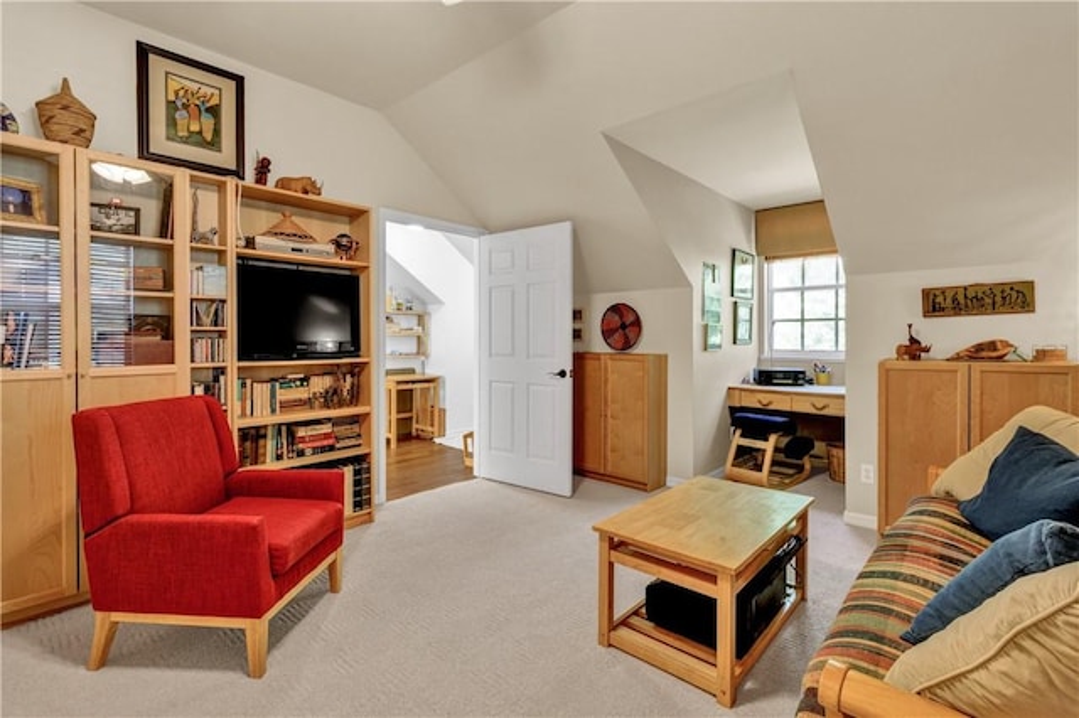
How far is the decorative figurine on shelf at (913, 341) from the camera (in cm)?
295.5
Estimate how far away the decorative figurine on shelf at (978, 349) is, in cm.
274.0
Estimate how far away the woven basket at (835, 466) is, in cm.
412.9
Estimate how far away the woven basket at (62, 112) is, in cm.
223.0
